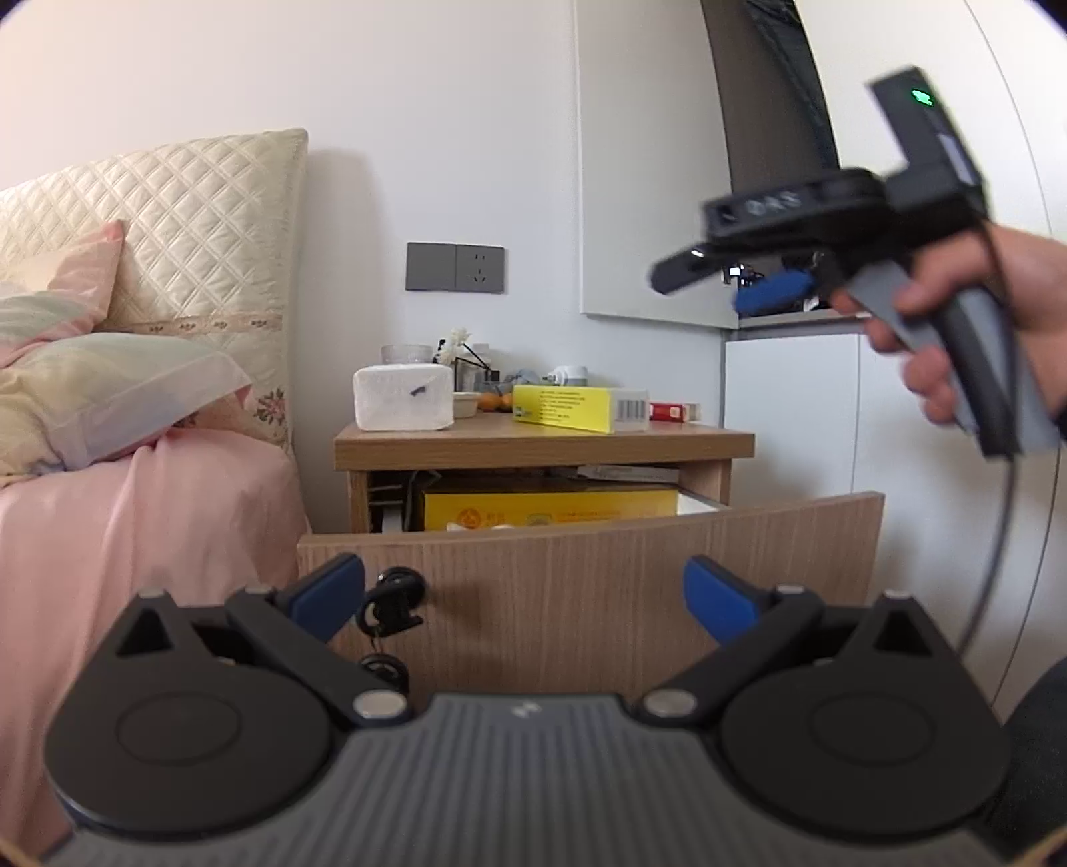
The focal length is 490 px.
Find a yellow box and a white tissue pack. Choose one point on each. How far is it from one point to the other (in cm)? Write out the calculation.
Yellow box: pixel (601, 411), depth ~ 44.7 cm
White tissue pack: pixel (394, 395), depth ~ 42.8 cm
Gap across the image ~ 18.7 cm
Depth gap = 44.7 - 42.8 = 1.9 cm
Total distance = sqrt(gap across the image**2 + depth gap**2) = sqrt(18.7**2 + 1.9**2) = 18.8 cm
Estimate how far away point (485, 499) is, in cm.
45.4
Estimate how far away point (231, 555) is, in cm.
32.7
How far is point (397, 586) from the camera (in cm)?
20.8
